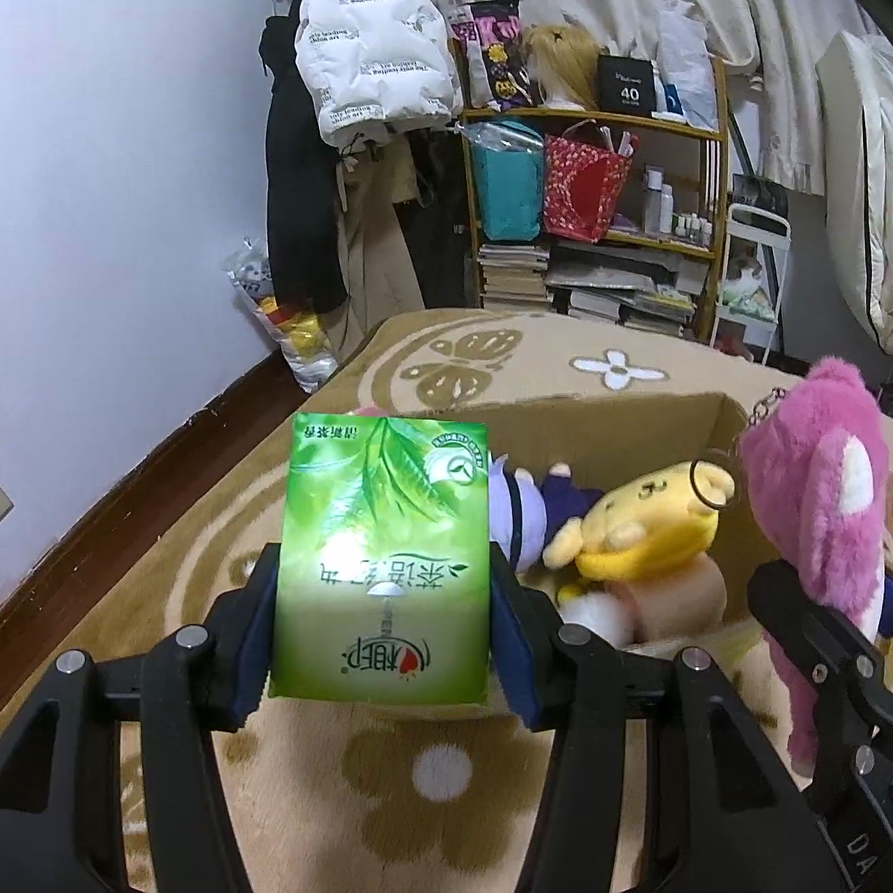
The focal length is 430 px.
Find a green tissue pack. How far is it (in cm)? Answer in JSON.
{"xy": [385, 566], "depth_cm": 9.8}
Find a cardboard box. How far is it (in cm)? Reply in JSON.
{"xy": [611, 413], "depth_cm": 22.8}
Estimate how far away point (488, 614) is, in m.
0.10
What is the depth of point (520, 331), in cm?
54.0
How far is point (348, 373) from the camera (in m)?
0.54
